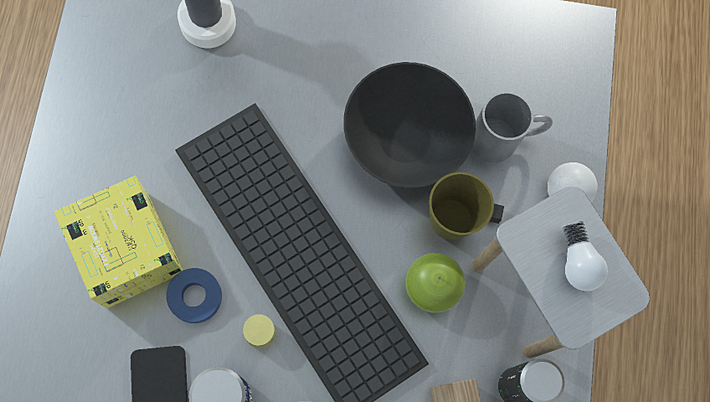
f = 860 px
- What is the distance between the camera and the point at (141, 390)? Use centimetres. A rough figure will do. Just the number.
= 111
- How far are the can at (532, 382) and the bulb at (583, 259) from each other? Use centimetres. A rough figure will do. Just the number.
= 16
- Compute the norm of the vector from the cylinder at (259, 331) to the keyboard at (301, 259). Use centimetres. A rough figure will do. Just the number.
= 12
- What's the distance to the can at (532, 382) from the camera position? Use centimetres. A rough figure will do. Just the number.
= 101
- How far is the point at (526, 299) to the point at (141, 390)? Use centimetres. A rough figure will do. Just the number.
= 52
